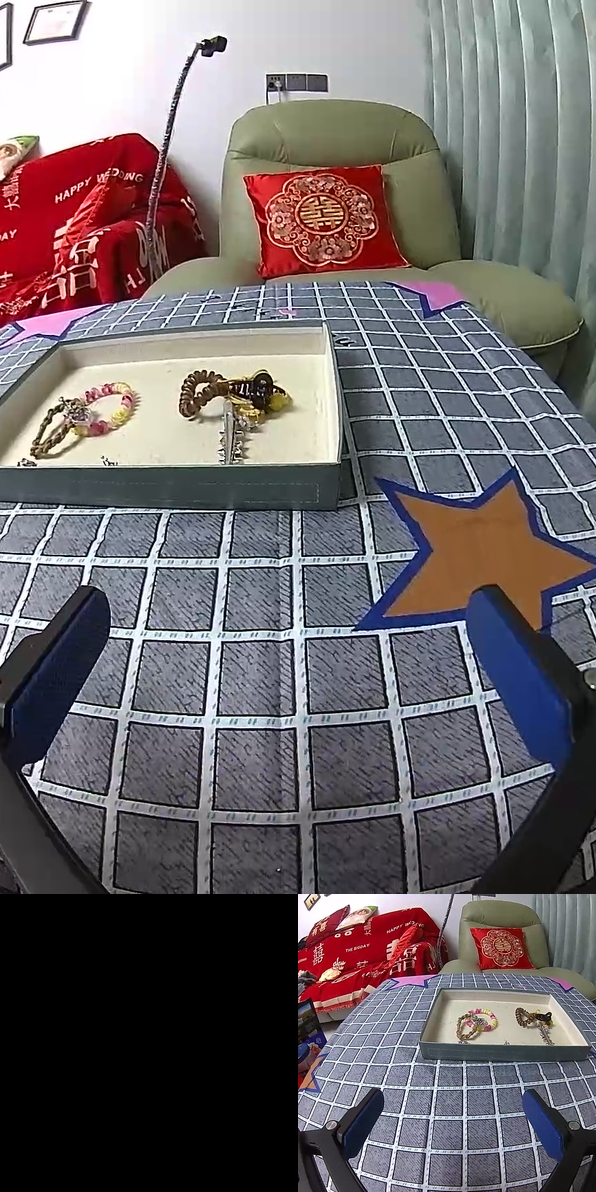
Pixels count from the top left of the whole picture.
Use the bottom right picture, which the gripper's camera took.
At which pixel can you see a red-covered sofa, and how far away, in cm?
[364, 949], 136.4 cm

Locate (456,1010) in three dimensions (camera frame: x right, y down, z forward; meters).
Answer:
(0.021, -0.072, 0.367)

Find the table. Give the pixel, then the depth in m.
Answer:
[451,1087], 0.218 m

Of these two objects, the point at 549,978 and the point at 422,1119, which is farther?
the point at 549,978

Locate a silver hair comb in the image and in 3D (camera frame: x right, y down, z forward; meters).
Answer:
(546,1035), at (0.187, -0.013, 0.275)

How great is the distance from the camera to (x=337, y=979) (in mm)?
1144

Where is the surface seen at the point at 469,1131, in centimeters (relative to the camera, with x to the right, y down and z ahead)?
(2.5, 10.0, 16.9)

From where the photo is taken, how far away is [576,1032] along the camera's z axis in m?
0.251

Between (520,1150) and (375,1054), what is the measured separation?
0.879 feet

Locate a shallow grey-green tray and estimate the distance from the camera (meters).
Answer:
[505, 1052], 0.231 meters

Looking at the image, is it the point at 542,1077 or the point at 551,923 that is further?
the point at 551,923

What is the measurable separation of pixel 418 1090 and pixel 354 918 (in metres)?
1.927

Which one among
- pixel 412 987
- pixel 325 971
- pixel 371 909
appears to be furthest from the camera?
pixel 325 971

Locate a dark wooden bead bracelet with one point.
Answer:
(522, 1017)

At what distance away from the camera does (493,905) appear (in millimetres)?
1012

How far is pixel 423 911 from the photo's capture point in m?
1.283

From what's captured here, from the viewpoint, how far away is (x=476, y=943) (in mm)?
1051

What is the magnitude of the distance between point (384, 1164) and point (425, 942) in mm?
1233

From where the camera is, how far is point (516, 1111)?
180 mm

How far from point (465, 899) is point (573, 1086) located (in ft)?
6.161

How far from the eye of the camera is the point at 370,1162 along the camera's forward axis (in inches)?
5.47

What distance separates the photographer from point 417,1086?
0.223 meters

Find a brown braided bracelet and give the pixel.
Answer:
[464, 1027]
